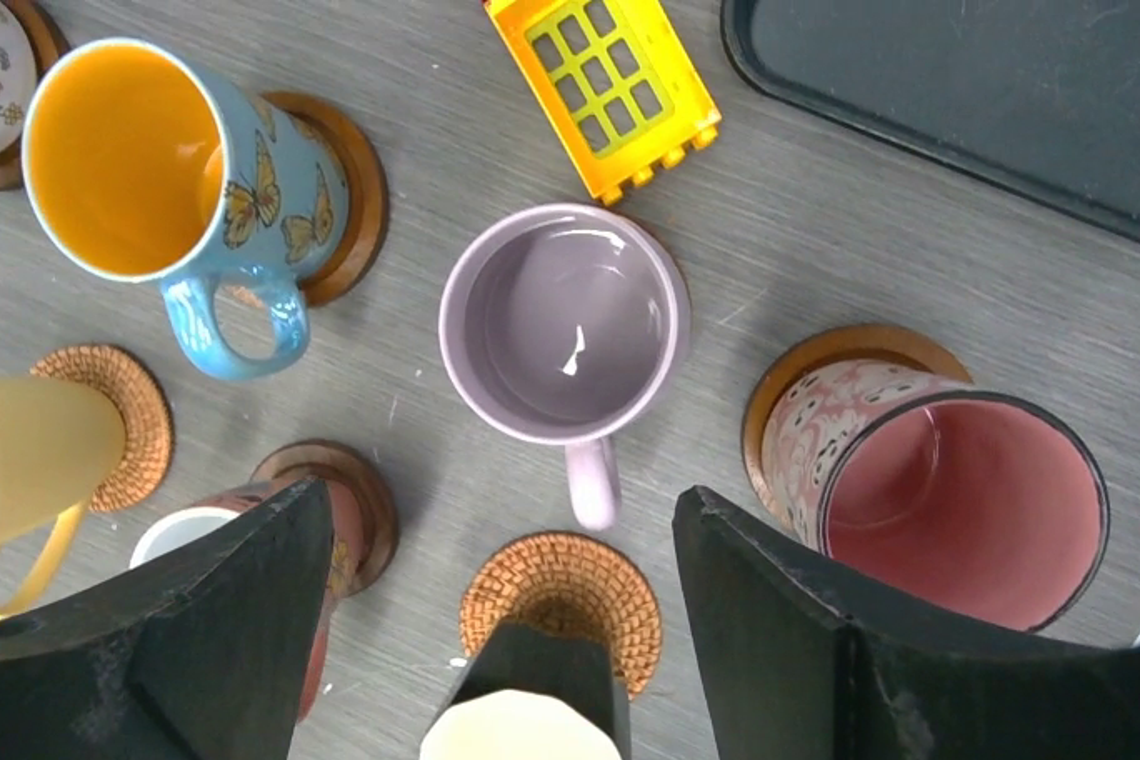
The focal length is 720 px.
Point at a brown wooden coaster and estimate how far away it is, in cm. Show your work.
Position in the image: (557, 582)
Endpoints: (472, 580), (661, 631)
Size in the image = √((661 - 472)² + (631 - 580)²) = 196 px
True size ≈ 10.2 cm
Distance = focal length · true size / size in the image = 720 · 10.2 / 196 = 37.5 cm
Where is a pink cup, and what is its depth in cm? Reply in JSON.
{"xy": [934, 482], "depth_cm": 32.5}
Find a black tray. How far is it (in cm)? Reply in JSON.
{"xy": [1062, 95], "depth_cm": 31.2}
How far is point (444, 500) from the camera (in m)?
0.39
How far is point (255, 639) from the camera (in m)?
0.10
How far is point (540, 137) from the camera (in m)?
0.35
